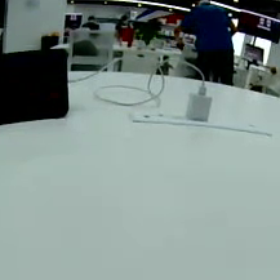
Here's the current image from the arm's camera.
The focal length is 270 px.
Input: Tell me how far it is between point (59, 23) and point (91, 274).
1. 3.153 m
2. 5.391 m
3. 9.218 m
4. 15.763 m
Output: 2. 5.391 m
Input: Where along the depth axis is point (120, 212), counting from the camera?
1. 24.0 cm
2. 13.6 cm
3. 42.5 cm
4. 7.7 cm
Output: 1. 24.0 cm
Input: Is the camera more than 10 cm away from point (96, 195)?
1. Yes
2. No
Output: 1. Yes
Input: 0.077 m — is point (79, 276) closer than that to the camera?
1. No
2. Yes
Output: 1. No
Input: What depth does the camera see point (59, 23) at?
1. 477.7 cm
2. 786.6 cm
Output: 1. 477.7 cm
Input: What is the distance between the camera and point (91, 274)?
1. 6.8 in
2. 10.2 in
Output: 1. 6.8 in
